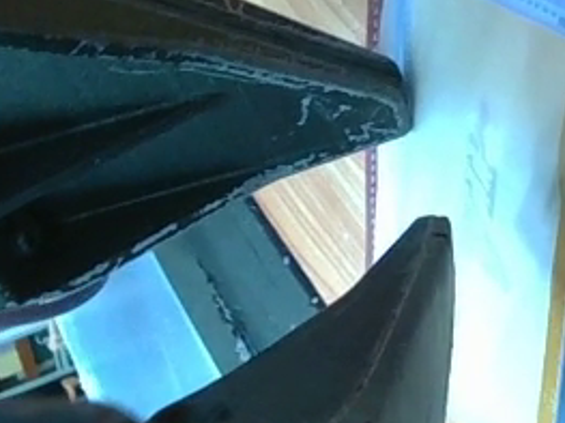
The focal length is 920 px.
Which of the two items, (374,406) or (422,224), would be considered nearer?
(374,406)

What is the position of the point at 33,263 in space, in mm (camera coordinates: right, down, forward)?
(-44, 9, 186)

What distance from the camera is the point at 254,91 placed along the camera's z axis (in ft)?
0.555

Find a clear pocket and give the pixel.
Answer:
(488, 136)

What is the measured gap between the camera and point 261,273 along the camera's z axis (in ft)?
1.098

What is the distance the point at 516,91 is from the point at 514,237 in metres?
0.026

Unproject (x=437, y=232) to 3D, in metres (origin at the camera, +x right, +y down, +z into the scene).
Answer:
(0.022, 0.003, 0.132)

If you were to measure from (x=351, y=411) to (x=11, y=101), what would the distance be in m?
0.109

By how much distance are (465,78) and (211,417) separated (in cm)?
9.8

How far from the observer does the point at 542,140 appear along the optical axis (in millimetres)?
140

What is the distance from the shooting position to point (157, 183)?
18.6 centimetres

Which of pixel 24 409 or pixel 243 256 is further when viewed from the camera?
pixel 243 256

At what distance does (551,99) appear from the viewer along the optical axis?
0.136 meters

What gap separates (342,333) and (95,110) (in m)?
0.087

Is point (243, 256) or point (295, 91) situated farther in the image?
point (243, 256)

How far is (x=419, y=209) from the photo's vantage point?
0.622ft

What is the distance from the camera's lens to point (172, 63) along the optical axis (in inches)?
6.17

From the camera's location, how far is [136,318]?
55.6 cm
